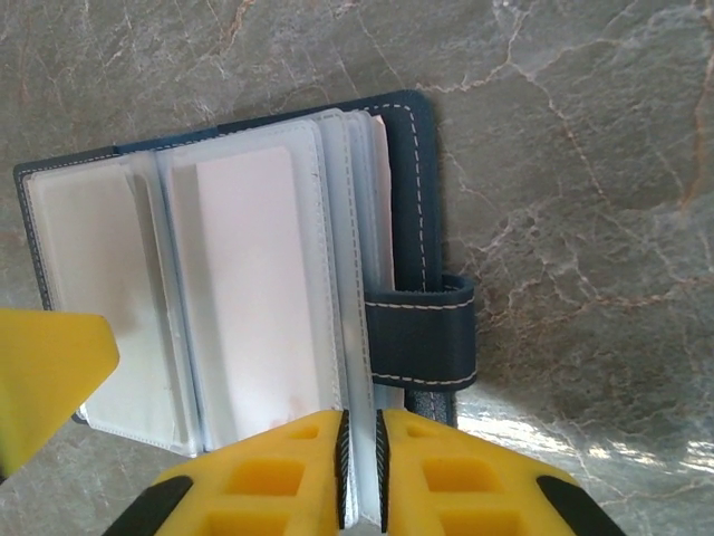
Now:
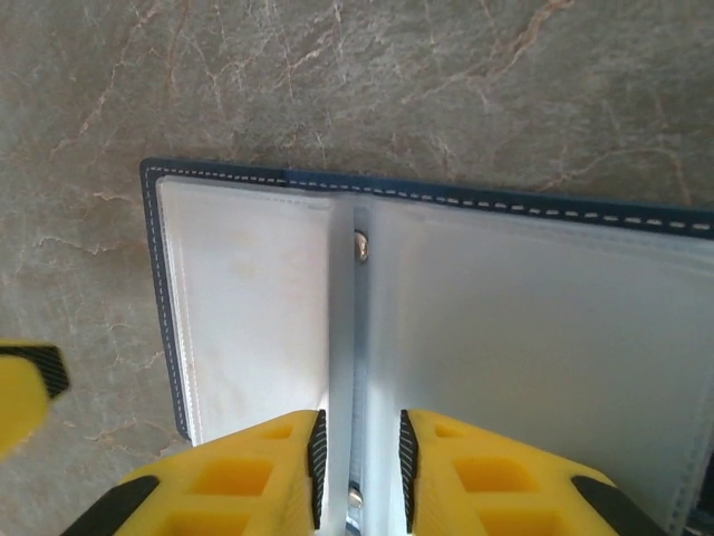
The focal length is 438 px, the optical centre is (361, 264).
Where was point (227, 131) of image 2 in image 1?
[68, 122]
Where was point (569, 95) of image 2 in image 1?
[264, 59]
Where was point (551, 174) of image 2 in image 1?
[265, 114]
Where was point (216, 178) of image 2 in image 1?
[64, 161]
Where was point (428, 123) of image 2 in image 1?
[193, 92]
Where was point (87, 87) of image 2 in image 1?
out of view
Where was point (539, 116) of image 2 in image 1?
[252, 76]
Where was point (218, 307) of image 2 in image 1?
[67, 264]
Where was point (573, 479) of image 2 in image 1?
on the gripper
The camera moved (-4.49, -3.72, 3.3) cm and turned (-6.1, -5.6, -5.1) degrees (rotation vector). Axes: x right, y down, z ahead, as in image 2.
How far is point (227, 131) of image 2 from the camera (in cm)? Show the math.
Same point in image 1: (68, 122)
Lens distortion: small
Corrected for the turn = (68, 122) rotated by (6.1, 5.6, 5.1) degrees = (131, 55)
Parallax in x = 131 − 227 = -96 px
Pixels from centre = 131 − 361 = -230 px
Depth = (focal length × move right − pixels from centre × move ahead) / parallax = (438 × (-4.49) − (-230) × 3.3) / (-96) = (-1966.62 − (-759)) / (-96) = -1207.62 / (-96) = 12.6 cm
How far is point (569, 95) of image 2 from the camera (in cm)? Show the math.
Same point in image 1: (264, 59)
Lens distortion: small
Corrected for the turn = (264, 59) rotated by (6.1, 5.6, 5.1) degrees = (325, -4)
Parallax in x = 325 − 569 = -244 px
Pixels from centre = 325 − 361 = -36 px
Depth = (focal length × move right − pixels from centre × move ahead) / parallax = (438 × (-4.49) − (-36) × 3.3) / (-244) = (-1966.62 − (-118.8)) / (-244) = -1847.82 / (-244) = 7.6 cm
